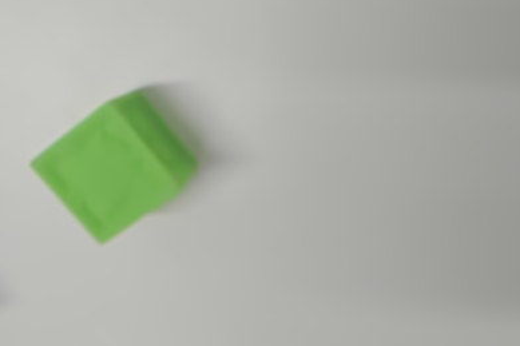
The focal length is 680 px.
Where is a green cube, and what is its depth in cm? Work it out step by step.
Position in the image: (120, 164)
Opposite edges: (66, 208), (169, 127)
Apparent span = sqrt((169 - 66)^2 + (208 - 127)^2) = 131 px
Physical span: about 7.2 cm
Depth = focal length * physical span / apparent span = 680 * 7.2 / 131 = 37.4 cm
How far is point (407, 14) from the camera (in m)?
0.368
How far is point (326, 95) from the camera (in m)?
0.381
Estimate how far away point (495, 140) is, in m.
0.387
